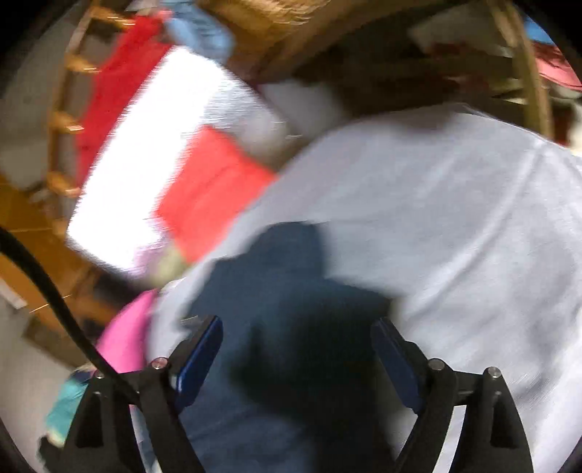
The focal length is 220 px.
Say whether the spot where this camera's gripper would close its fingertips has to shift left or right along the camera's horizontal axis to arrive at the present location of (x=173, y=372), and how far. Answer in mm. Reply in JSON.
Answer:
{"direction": "left", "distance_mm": 46}

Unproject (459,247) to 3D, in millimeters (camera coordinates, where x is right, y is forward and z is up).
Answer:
(143, 156, 8)

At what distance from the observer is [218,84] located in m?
0.557

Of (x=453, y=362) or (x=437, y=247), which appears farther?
(x=437, y=247)

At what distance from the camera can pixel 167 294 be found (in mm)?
587

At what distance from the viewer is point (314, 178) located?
1.343 ft

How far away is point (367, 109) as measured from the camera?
0.714 metres

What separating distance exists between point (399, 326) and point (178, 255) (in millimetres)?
939

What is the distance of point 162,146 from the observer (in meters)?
0.631

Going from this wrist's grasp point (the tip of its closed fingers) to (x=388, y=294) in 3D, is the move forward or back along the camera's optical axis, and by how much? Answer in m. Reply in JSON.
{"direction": "forward", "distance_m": 0.061}

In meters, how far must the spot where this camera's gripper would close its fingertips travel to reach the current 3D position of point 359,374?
0.076

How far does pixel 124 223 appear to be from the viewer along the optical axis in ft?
2.368

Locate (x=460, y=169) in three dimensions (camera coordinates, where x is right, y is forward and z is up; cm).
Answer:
(18.4, 18.5, 9.6)

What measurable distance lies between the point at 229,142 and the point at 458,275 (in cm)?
73.4

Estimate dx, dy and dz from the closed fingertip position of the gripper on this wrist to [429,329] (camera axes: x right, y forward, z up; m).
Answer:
(0.105, 0.016, -0.021)

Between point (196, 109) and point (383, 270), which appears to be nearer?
point (383, 270)

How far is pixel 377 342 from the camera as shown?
0.104m

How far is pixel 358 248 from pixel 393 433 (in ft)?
0.623

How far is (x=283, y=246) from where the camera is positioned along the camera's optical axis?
285 mm

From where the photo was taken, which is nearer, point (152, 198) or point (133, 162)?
point (133, 162)

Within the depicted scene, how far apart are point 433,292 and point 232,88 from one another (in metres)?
0.804

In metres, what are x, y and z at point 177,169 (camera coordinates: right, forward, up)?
(-0.417, 0.675, 0.310)

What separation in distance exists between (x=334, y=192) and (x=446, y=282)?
0.750 feet

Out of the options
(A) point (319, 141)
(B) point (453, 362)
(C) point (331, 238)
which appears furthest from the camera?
(A) point (319, 141)

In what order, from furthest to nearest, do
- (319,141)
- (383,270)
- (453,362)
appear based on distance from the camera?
(319,141) > (383,270) > (453,362)

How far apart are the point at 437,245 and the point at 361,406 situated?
15.0 centimetres

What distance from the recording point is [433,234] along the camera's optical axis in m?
0.182
